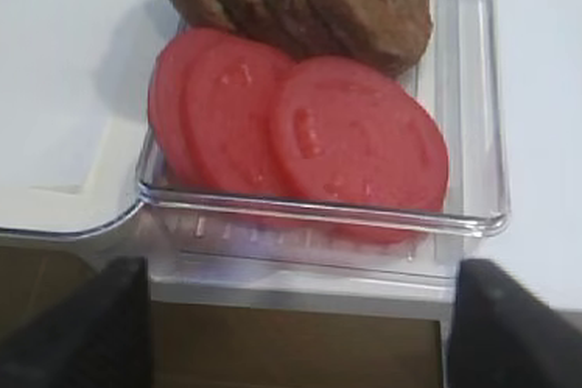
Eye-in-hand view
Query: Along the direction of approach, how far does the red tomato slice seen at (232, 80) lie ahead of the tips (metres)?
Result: 0.181 metres
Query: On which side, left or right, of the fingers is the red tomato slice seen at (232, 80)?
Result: Left
